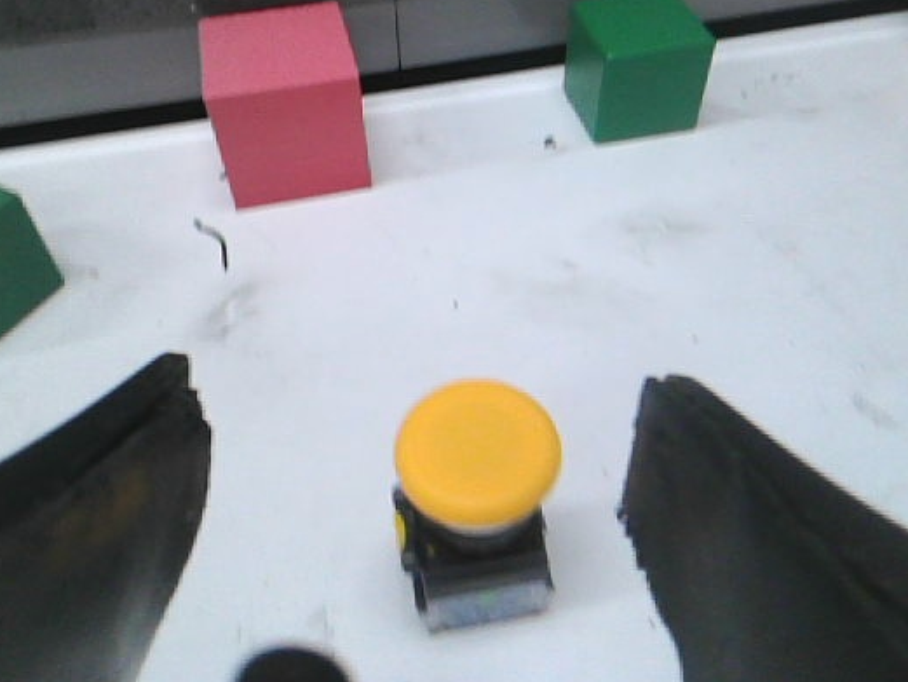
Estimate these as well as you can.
The breadth of the pink cube @ (281, 82) is about 2.3 inches.
In camera coordinates, the pink cube @ (281, 82) has a depth of 12.8 inches.
